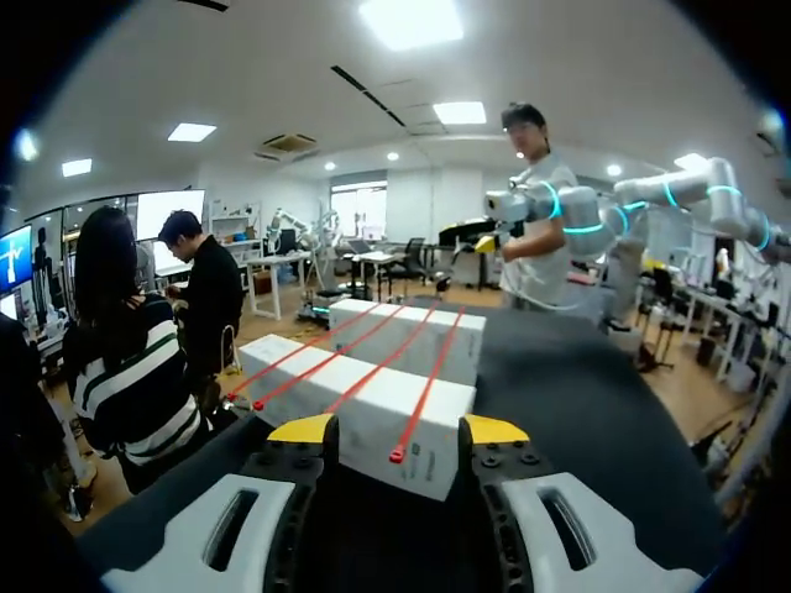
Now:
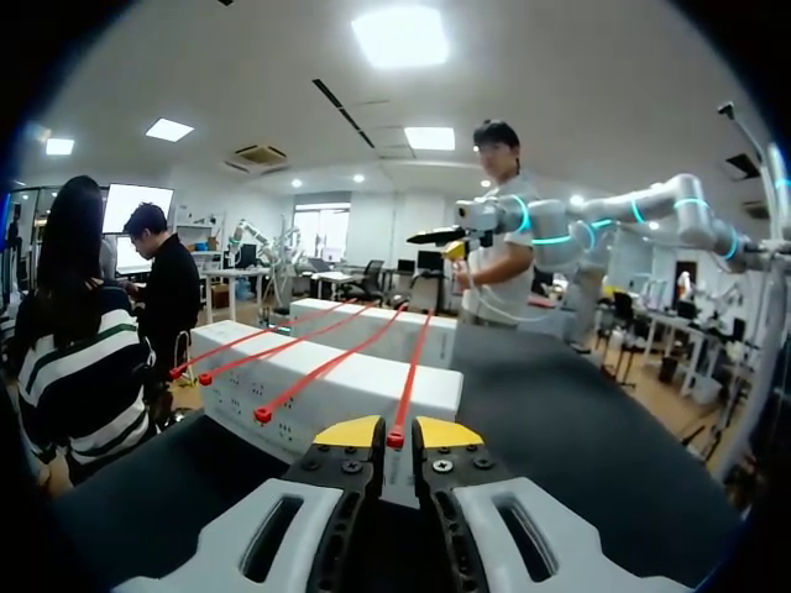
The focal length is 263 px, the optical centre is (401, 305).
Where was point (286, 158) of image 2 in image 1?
[316, 143]
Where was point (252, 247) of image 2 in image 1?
[291, 232]
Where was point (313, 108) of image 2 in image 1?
[336, 93]
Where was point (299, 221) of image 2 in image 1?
[337, 202]
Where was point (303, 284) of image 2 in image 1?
[345, 265]
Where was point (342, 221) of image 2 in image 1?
[381, 199]
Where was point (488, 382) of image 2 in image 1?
[516, 376]
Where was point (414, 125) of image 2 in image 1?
[442, 101]
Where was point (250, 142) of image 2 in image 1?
[277, 133]
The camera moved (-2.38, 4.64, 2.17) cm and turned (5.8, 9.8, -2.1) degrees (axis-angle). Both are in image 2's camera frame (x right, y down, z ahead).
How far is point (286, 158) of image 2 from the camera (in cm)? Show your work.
In image 1: (316, 143)
Lens distortion: too large to triangulate
Depth ≈ 351.5 cm
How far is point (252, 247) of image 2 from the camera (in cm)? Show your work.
In image 1: (291, 232)
Lens distortion: too large to triangulate
Depth ≈ 402.9 cm
